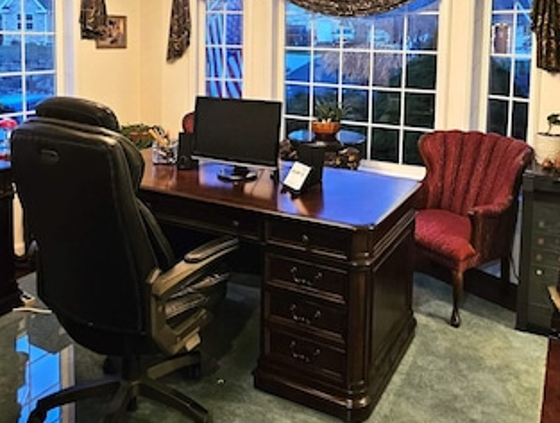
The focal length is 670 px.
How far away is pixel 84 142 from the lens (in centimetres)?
209

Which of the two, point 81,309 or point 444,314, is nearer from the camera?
point 81,309

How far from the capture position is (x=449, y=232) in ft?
12.8

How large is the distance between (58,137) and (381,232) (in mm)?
1369

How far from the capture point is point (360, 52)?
474cm

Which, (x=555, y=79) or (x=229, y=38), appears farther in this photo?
(x=229, y=38)

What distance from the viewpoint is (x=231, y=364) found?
3.23 meters

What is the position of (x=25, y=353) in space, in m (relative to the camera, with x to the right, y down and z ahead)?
(-1.24, 0.69, 3.22)

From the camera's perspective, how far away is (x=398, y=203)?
9.78 ft

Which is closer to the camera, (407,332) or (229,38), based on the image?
(407,332)

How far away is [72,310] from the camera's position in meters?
2.45

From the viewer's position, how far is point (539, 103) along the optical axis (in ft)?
13.5

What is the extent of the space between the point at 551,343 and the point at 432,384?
0.87 m

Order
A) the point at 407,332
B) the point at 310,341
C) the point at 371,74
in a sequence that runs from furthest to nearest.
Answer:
the point at 371,74 > the point at 407,332 > the point at 310,341

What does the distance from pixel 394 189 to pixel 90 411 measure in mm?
1671

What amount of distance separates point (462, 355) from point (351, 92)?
2.08 metres

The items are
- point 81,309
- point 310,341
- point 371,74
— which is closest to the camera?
point 81,309

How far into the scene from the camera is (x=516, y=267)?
4294 millimetres

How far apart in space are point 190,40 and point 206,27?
17cm

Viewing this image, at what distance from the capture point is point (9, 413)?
2.73 meters

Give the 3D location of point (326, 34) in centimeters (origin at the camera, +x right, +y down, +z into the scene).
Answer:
(33, -127, 482)

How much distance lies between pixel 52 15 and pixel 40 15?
10 cm

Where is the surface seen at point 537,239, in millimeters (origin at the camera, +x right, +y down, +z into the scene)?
(1330, 133, 3708)
